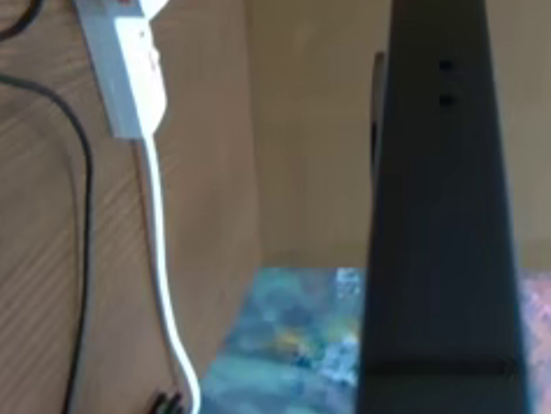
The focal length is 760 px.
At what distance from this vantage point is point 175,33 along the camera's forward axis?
723 millimetres

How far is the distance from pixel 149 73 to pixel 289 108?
0.435m

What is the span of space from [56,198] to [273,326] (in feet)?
2.236

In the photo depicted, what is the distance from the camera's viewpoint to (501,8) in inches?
36.21

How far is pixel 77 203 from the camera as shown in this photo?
0.549 metres

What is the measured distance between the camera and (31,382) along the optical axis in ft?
1.617

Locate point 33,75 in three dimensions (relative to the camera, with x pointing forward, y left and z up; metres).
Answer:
(0.489, 0.139, 0.078)

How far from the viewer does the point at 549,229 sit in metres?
1.025

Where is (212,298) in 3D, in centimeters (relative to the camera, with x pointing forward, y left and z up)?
(85.2, 6.3, -9.9)

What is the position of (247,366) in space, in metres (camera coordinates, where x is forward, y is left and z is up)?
(1.191, 0.037, -0.243)

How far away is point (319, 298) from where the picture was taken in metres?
1.134

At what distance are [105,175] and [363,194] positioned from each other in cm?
52.2

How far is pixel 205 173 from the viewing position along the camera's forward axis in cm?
82.7

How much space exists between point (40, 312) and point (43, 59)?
0.506 feet

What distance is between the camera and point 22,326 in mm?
481

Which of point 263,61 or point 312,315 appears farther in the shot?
point 312,315

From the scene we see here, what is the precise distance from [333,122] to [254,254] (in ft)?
0.686

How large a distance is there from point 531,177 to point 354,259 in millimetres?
276

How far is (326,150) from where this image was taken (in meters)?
1.028
